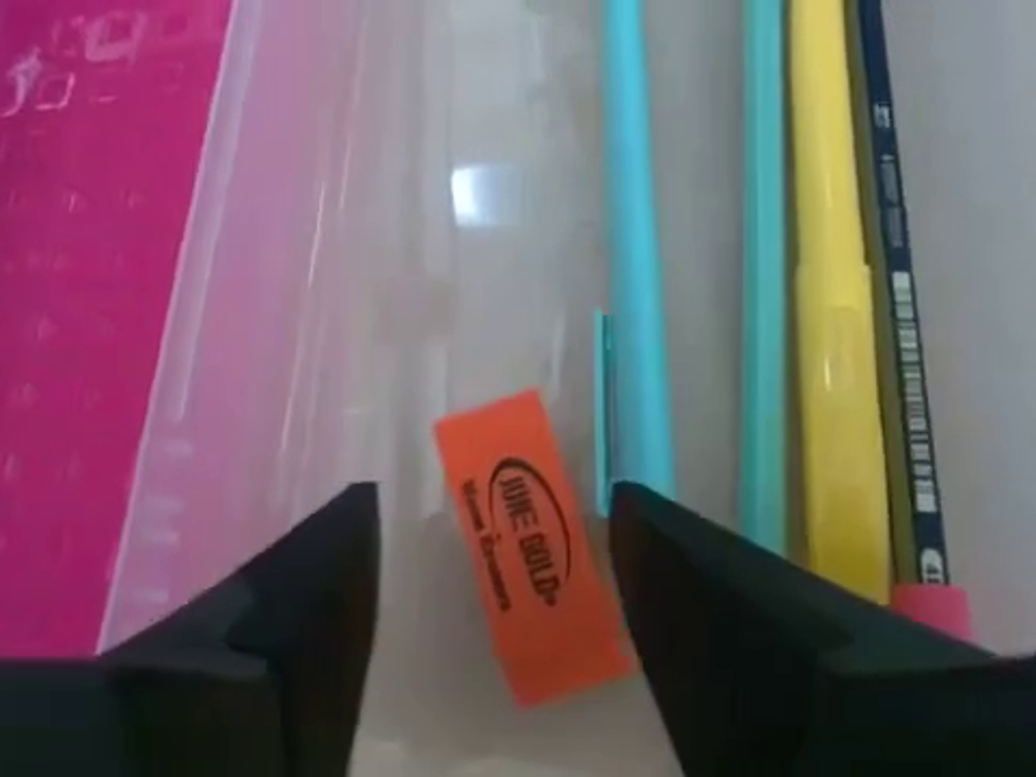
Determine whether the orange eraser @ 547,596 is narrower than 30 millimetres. Yes.
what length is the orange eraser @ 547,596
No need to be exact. Around 47 millimetres.
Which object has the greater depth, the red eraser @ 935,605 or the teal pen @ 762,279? The teal pen.
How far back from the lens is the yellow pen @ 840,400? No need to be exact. Around 108 millimetres.
